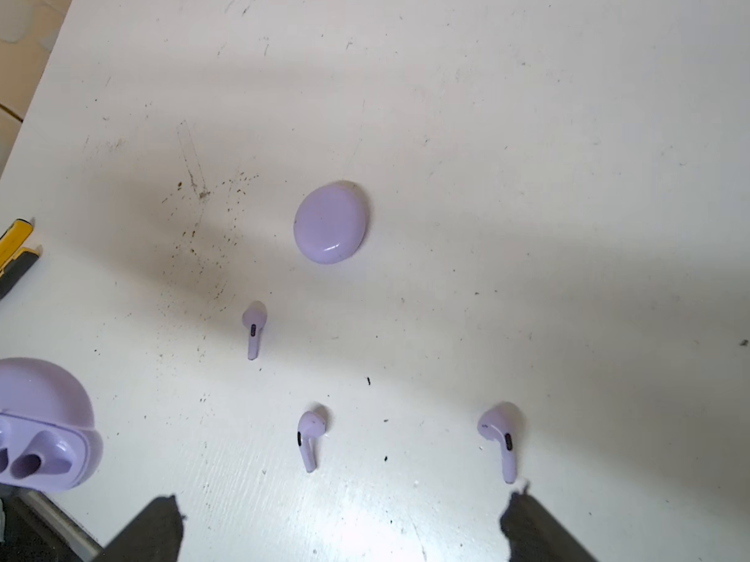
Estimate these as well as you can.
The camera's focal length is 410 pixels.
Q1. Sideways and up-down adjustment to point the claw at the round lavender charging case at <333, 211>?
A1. Jog 0.2 cm left and 0.8 cm up.

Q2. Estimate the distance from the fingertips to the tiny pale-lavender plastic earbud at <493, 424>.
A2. I estimate 13.5 cm.

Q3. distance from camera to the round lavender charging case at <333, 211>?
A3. 26.3 cm.

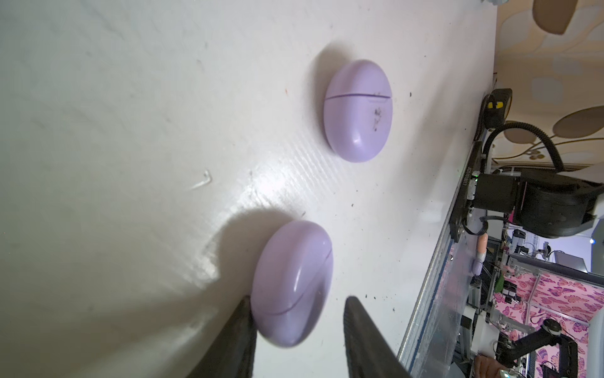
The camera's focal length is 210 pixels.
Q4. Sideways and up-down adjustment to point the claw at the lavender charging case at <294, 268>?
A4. Jog 0.2 cm left and 2.7 cm up.

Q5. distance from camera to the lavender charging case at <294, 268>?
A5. 7.9 cm.

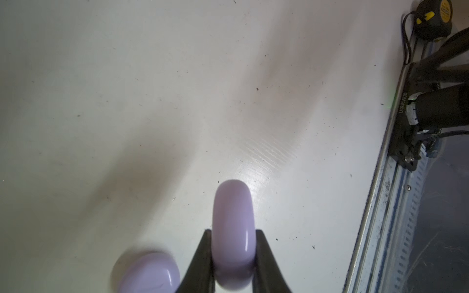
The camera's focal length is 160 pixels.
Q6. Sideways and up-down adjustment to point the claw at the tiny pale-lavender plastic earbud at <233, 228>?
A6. Jog 0.0 cm right and 2.5 cm up.

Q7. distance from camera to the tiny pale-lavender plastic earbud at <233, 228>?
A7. 7.2 cm.

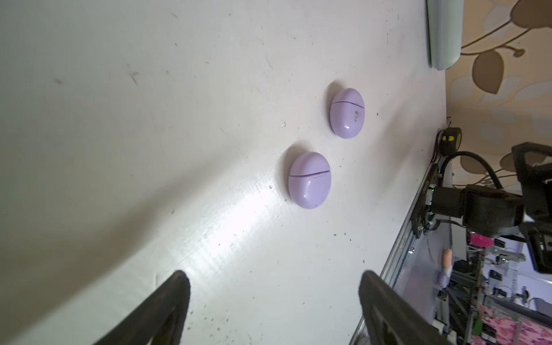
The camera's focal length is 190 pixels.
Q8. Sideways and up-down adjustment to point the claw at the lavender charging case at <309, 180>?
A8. Jog 3.1 cm right and 0.7 cm up.

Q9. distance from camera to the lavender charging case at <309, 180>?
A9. 16.5 cm.

